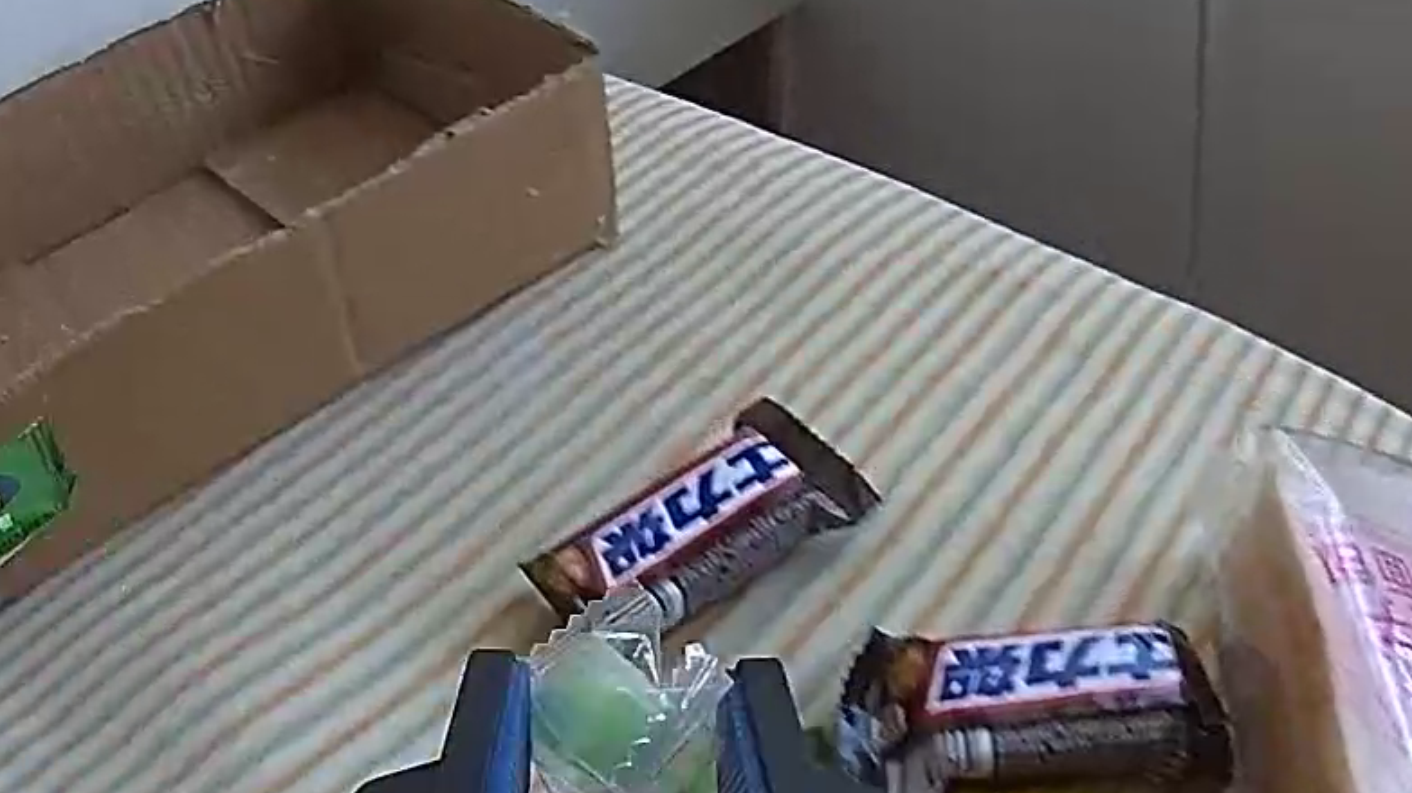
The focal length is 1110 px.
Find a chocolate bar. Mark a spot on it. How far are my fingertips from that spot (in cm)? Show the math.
Where the fingertips would meet: pixel (619, 715), depth ≈ 12.9 cm
Chocolate bar: pixel (767, 485), depth ≈ 24.6 cm
Forward = object depth - fingertip depth = 24.6 - 12.9 = 11.7 cm
Right of the fingertips ≈ 3.4 cm
Down from the fingertips ≈ -2.0 cm
Straight-line distance = sqrt(forward^2 + right^2 + down^2) = sqrt(11.7^2 + 3.4^2 + (-2.0)^2) = 12.3 cm
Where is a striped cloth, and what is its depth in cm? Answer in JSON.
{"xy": [155, 738], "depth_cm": 22.9}
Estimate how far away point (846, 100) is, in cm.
78.1
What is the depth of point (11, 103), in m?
0.349
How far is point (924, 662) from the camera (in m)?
0.214
